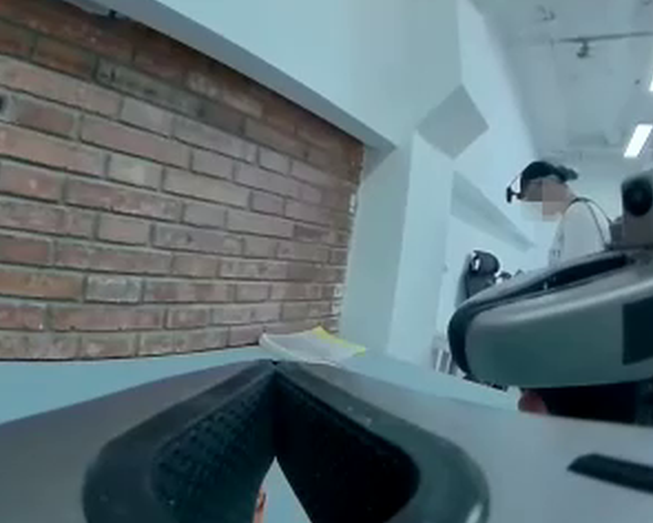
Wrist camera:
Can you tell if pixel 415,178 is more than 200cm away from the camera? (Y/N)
N
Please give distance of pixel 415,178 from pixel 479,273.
roughly 157.9cm
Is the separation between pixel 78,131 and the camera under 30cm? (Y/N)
N
